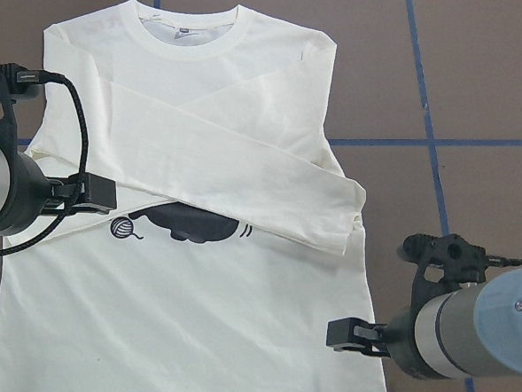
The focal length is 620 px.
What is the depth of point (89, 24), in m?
0.97
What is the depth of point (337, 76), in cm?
93.6
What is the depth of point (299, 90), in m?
0.93
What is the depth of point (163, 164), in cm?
87.6
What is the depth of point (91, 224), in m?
0.85
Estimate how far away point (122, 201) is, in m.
0.85
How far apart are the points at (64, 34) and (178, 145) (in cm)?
25.5
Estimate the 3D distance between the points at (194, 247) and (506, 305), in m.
0.45
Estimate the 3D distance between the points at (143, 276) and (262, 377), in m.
0.20
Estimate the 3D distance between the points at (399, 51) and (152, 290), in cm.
53.6
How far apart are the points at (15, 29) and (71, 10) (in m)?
0.09
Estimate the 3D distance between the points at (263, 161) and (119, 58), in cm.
27.4
